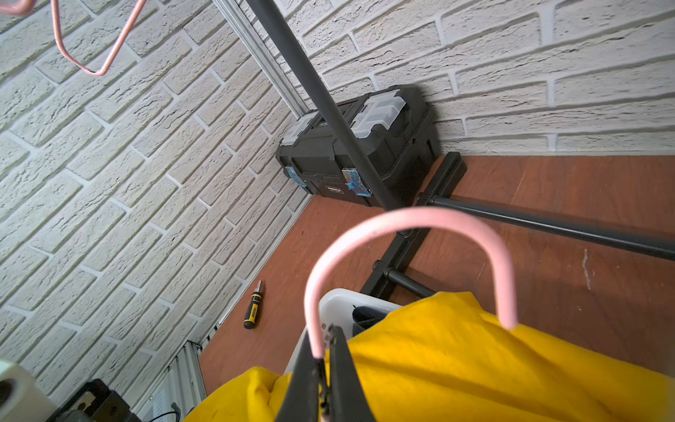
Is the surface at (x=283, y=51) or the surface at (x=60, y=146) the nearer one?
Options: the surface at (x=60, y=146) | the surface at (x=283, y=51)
the surface at (x=283, y=51)
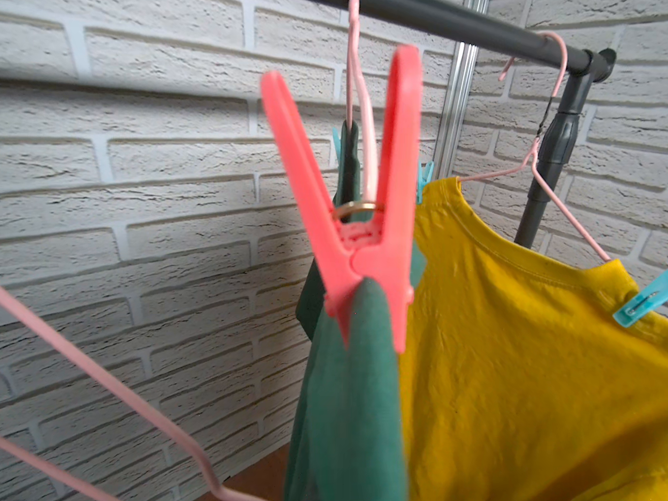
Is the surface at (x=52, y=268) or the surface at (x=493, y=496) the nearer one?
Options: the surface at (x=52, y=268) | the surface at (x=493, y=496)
the surface at (x=493, y=496)
